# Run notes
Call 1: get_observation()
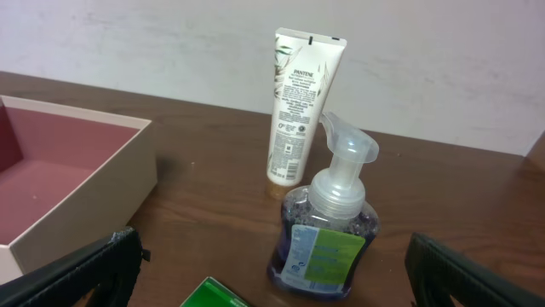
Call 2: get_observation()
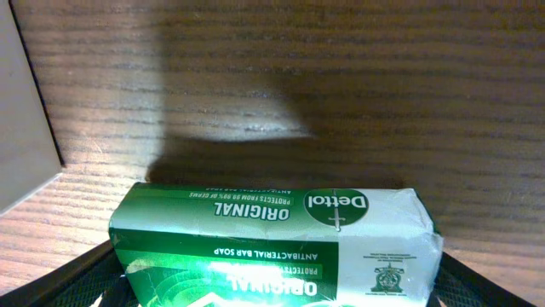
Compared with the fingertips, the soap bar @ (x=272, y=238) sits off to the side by one millimetre right.
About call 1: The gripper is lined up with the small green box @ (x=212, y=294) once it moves forty-seven millimetres left and one hundred twenty-seven millimetres down.
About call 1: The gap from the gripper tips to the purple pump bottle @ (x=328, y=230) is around one hundred twenty-one millimetres.
